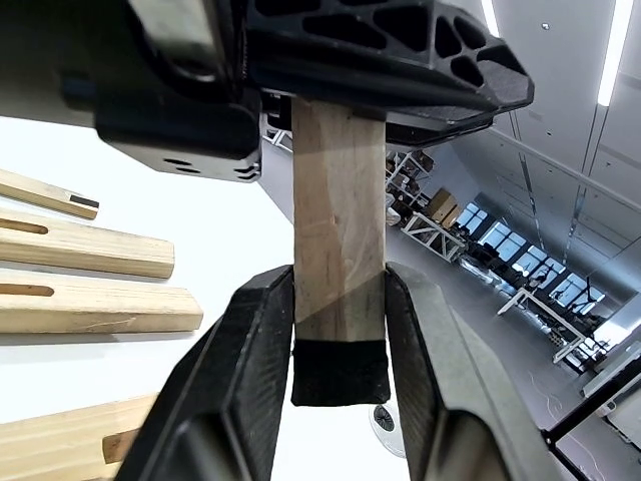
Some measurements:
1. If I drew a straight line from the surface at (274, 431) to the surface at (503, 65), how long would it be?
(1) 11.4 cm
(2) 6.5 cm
1
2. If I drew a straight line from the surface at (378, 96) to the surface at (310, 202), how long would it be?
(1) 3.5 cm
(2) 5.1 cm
1
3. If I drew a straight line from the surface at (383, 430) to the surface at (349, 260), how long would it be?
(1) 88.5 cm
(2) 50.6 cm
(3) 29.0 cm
3
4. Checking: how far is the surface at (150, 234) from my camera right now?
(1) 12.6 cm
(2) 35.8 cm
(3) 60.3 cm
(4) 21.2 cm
2
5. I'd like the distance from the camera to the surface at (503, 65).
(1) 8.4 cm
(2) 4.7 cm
1
